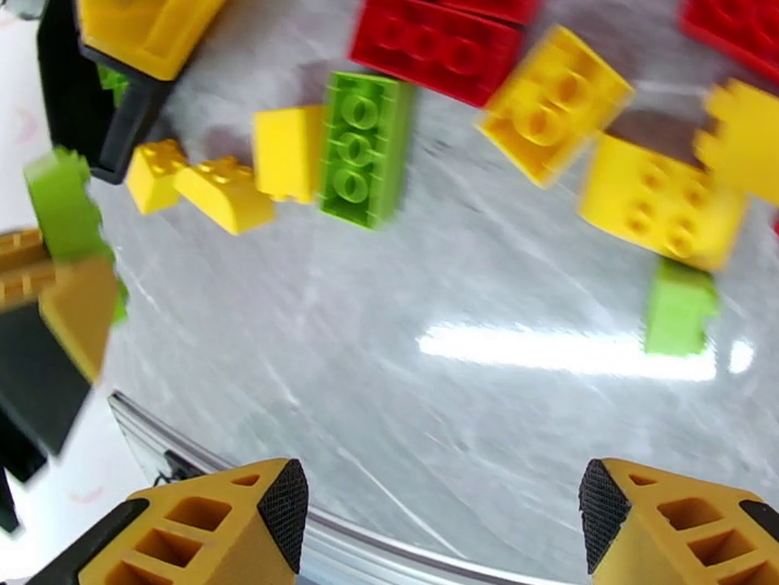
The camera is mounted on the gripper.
After mirroring the image left-to-right, would the yellow brick at x=562, y=95 sit to the right or left of the green lego at x=371, y=107?
left
Dragging both straight at the camera, does the green lego at x=371, y=107 reach it after the green brick at x=67, y=214?
yes
If someone named the wrong side of the yellow brick at x=562, y=95 for the green brick at x=67, y=214 from the camera's view, which side would the error say: right or left?
right
If the photo were a map with north at the top, would the green brick at x=67, y=214 be south of the green lego at x=371, y=107?
yes
From the camera, which is not to the left of the other, the green lego at x=371, y=107 or the green brick at x=67, y=214?
the green lego
